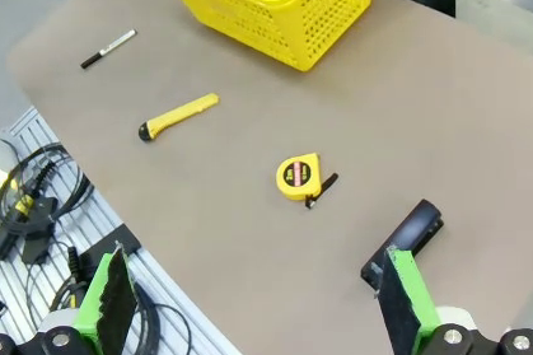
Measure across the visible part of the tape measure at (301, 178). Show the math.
True span ≈ 7.0 cm
Edge pixels: (285, 196), (320, 157)
Span in the image = √((320 - 285)² + (196 - 157)²) = 52 px
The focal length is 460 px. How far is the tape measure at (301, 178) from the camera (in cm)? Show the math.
Depth = focal length · true span / span in the image = 460 · 7.0 / 52 = 61.9 cm
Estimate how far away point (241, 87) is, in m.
0.76
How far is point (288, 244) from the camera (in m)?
0.58
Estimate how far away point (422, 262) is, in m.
0.51
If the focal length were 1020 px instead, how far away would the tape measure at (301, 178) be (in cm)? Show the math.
Depth = focal length · true span / span in the image = 1020 · 7.0 / 52 = 137.3 cm
